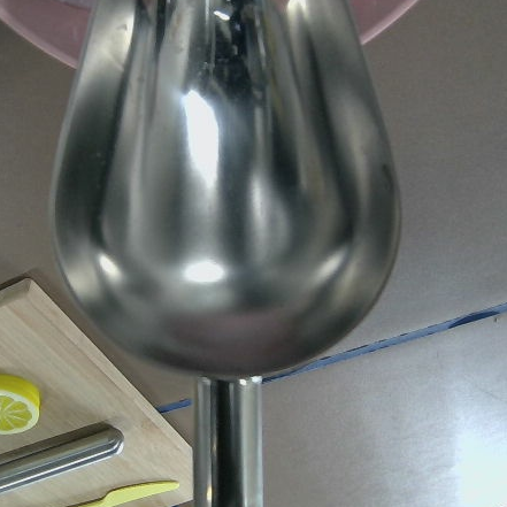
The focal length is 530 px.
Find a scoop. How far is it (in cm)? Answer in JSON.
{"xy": [227, 200], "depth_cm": 9.3}
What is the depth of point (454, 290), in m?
0.416
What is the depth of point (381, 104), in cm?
31.4
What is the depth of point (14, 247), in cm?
36.2
